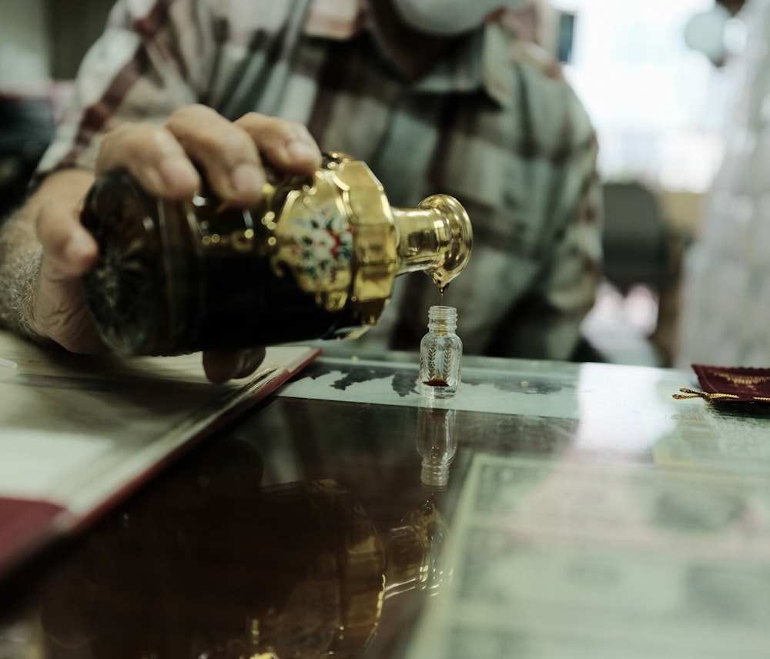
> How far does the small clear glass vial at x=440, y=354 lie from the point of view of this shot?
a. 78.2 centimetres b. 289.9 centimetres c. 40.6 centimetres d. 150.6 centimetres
c
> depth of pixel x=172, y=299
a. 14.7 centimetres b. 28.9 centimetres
b
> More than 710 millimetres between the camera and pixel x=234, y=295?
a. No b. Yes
a
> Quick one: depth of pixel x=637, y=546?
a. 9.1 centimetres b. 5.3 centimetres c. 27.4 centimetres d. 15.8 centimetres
c
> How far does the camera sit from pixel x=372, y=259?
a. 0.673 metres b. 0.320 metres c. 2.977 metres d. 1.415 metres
b
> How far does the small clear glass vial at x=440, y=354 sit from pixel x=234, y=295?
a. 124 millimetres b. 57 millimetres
a
